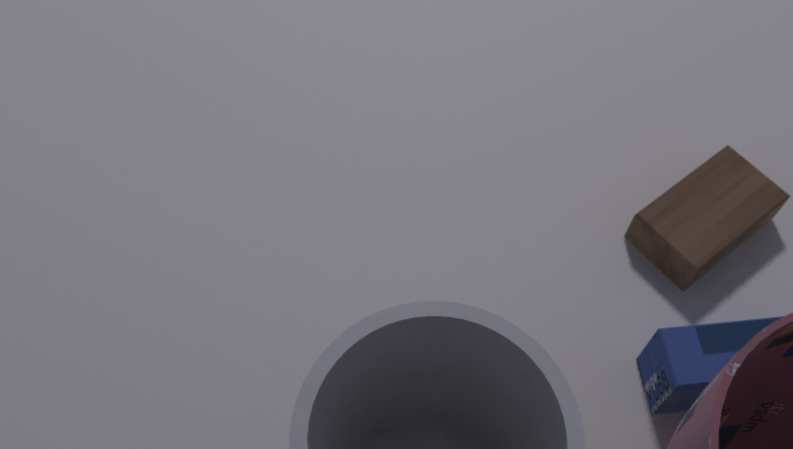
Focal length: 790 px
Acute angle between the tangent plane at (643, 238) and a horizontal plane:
90 degrees
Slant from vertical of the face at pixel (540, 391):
0 degrees
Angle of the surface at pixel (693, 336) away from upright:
90 degrees
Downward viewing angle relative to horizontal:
59 degrees
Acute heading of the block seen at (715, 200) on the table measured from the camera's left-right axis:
38 degrees
